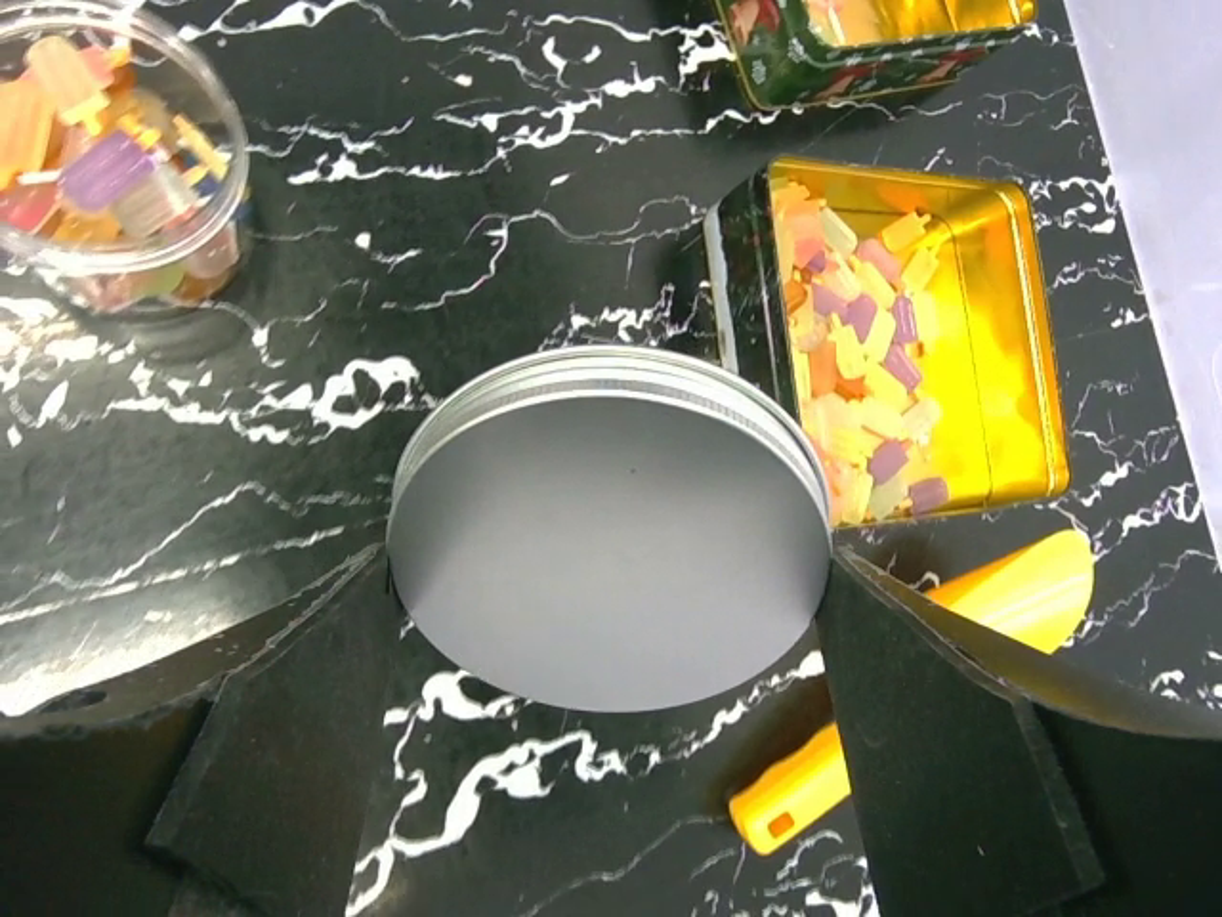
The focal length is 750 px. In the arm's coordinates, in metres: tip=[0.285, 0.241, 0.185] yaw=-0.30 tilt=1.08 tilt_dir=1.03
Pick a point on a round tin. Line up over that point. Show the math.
Round tin: at (608, 535)
Where the gripper would land: (609, 564)
Error right in the image ≈ -0.007 m
Error up in the image ≈ 0.004 m
Image right, in the arm's axes = (cos(yaw), sin(yaw)) = (cos(-0.30), sin(-0.30)) = (0.955, -0.296)
Image up, in the arm's axes = (-sin(yaw), cos(yaw)) = (0.296, 0.955)
Move = error right × image right + error up × image up = -0.007 × (0.955, -0.296) + 0.004 × (0.296, 0.955) = (-0.006, 0.006) m
Goal = tip + move = (0.285, 0.241) + (-0.006, 0.006) = (0.279, 0.247) m
Distance to move = √((-0.006)² + 0.006²) = 0.008 m
Lined up before moving (within 0.02 m)? 0.008 < 0.02, so yes
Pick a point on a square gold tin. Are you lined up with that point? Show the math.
Square gold tin: at (990, 367)
Where the gripper would land: (609, 564)
Error right in the image ≈ 0.296 m
Error up in the image ≈ 0.115 m
Image right, in the arm's axes = (cos(yaw), sin(yaw)) = (cos(-0.30), sin(-0.30)) = (0.955, -0.296)
Image up, in the arm's axes = (-sin(yaw), cos(yaw)) = (0.296, 0.955)
Move = error right × image right + error up × image up = 0.296 × (0.955, -0.296) + 0.115 × (0.296, 0.955) = (0.317, 0.022) m
Goal = tip + move = (0.285, 0.241) + (0.317, 0.022) = (0.602, 0.263) m
Distance to move = √(0.317² + 0.022²) = 0.318 m
Lined up (within 0.02 m)? 0.318 ≥ 0.02, so no
